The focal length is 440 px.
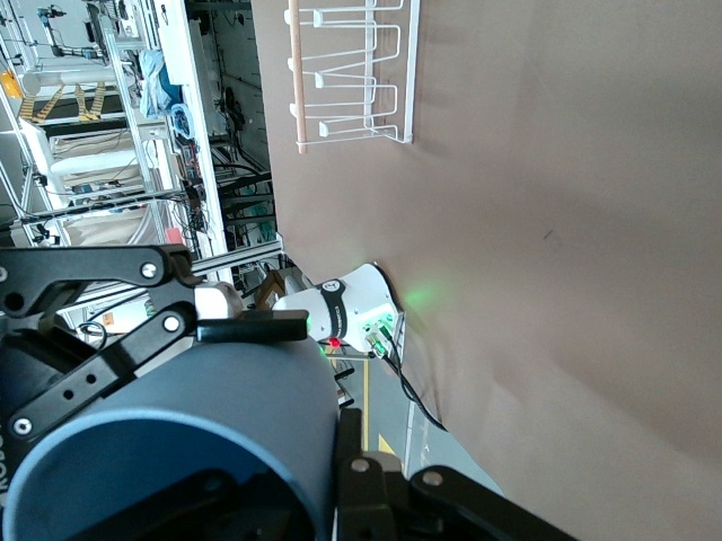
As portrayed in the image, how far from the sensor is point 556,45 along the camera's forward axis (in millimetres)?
481

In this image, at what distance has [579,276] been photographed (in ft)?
1.756

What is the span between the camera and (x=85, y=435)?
12.7 centimetres

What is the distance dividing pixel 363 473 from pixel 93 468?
85mm

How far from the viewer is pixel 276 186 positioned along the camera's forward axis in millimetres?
1485

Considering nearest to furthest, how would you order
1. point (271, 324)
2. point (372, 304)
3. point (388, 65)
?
point (271, 324) → point (388, 65) → point (372, 304)

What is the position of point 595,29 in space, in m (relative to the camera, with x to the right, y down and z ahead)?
(0.235, -0.247, 0.440)

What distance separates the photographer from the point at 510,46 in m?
0.533

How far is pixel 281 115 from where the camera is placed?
4.096 feet

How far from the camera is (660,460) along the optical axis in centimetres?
50.6

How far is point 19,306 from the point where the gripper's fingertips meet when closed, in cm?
15.8

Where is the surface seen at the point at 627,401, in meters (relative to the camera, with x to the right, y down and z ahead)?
(0.318, 0.156, 0.522)

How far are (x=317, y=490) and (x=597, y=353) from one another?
0.533 m

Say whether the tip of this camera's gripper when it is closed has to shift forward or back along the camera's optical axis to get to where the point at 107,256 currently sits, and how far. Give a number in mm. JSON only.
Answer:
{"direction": "forward", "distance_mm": 33}

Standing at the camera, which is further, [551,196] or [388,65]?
[388,65]

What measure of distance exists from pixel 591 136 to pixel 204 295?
1.483 feet

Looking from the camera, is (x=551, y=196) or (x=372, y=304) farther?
(x=372, y=304)

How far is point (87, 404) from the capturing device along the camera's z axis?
19.5 centimetres

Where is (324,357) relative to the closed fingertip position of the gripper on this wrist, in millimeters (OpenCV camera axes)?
(-5, -25, 12)

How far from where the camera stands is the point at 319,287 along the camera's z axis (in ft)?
3.115

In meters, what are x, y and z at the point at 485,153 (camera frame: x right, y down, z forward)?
(0.172, -0.168, 0.616)

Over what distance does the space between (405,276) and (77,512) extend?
0.795 meters

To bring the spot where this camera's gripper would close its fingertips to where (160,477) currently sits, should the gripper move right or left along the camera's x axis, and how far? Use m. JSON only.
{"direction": "left", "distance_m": 0.060}

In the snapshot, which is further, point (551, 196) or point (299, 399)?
point (551, 196)

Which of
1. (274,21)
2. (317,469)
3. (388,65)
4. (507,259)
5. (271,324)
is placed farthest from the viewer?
(274,21)

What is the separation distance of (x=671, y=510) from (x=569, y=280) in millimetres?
293

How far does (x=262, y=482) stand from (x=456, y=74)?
0.635 m
